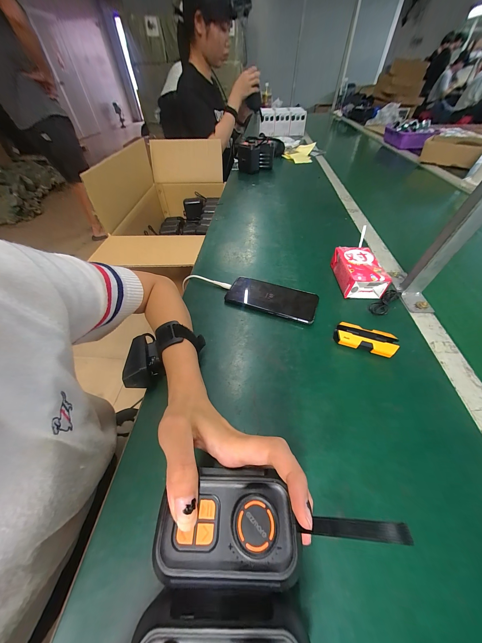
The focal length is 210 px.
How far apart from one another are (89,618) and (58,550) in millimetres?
52

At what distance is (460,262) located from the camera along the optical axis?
17.58 inches

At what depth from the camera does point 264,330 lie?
327 millimetres

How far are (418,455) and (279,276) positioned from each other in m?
0.325

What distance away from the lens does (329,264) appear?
0.438 metres

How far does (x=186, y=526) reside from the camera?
0.389 feet

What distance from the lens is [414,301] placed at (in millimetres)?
362

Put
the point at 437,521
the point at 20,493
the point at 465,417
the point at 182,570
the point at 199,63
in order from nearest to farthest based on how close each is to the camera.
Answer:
the point at 182,570 → the point at 20,493 → the point at 437,521 → the point at 465,417 → the point at 199,63

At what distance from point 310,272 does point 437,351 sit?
0.238 m

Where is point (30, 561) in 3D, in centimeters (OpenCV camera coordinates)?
(-15.1, 17.2, 14.8)

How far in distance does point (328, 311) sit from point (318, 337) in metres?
0.066

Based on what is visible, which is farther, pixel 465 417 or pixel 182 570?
pixel 465 417

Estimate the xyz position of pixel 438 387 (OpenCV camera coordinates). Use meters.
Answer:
(0.256, 0.085, 0.268)

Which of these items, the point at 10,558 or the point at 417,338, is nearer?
the point at 10,558

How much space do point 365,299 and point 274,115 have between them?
5.157 ft

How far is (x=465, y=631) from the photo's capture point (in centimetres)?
15.2

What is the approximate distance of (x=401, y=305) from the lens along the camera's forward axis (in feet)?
1.180

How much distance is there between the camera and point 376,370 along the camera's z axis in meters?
0.281

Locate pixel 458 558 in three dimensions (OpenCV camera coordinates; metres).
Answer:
(0.184, 0.200, 0.174)

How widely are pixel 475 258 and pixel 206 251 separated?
56.8 cm

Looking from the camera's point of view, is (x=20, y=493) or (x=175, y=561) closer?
(x=175, y=561)

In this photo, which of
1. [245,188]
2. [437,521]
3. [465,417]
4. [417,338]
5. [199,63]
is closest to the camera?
[437,521]

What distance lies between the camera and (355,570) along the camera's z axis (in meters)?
0.168
